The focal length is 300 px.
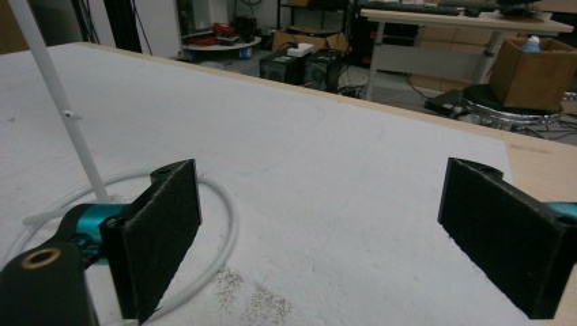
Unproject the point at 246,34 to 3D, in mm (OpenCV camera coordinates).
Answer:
(-416, -1334, 3036)

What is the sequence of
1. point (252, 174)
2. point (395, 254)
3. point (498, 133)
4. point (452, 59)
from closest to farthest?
point (395, 254) → point (252, 174) → point (498, 133) → point (452, 59)

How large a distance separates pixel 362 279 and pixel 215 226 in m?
0.112

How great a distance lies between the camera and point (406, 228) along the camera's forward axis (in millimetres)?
230

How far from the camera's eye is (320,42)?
2.413 meters

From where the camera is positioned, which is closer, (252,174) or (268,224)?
(268,224)

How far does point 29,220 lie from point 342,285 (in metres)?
0.227

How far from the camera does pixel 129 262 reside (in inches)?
2.44

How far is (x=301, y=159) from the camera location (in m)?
0.306

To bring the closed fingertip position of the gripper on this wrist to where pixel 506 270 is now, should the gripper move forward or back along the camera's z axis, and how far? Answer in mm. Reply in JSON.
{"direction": "back", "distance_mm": 37}

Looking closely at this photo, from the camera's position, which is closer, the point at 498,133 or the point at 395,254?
the point at 395,254

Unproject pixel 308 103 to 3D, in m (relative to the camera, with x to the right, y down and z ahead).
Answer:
(0.030, -0.087, 0.429)

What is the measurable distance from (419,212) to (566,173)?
0.197 m

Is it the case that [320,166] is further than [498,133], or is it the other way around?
[498,133]

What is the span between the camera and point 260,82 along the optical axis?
0.499 meters

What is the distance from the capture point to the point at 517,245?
7.1 centimetres

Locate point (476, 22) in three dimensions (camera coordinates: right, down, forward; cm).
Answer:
(74.4, -55.6, 114.9)

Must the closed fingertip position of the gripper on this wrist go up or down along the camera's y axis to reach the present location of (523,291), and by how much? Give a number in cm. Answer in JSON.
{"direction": "down", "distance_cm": 2.2}

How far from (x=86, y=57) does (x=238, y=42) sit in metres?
2.539

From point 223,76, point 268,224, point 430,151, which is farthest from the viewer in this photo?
point 223,76

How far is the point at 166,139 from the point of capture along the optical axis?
331 millimetres

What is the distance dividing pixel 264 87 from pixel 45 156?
30.1 centimetres

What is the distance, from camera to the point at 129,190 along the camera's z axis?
10.05 inches

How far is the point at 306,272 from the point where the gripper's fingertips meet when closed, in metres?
0.104

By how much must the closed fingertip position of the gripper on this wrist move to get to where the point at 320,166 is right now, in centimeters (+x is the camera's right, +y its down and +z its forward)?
(2.4, -0.6, 18.6)

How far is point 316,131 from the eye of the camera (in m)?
0.361

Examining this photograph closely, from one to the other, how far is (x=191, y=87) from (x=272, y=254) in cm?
35.1
